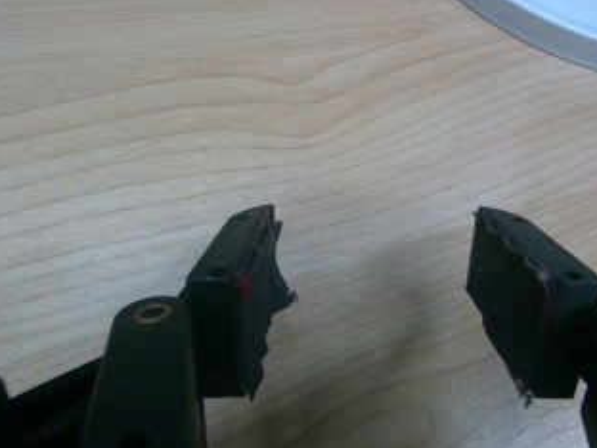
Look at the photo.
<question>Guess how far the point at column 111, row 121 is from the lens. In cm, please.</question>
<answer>The depth is 14.8 centimeters.</answer>
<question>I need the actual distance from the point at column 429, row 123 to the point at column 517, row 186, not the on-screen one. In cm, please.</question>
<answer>Close to 3.9 centimeters.</answer>
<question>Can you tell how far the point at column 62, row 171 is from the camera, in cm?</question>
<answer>That's 13.9 centimeters.</answer>
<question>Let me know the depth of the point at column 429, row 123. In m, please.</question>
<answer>Roughly 0.150 meters from the viewpoint.</answer>
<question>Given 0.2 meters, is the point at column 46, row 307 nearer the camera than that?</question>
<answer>Yes.</answer>
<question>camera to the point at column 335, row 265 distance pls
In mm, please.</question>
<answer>Roughly 124 millimeters from the viewpoint.</answer>
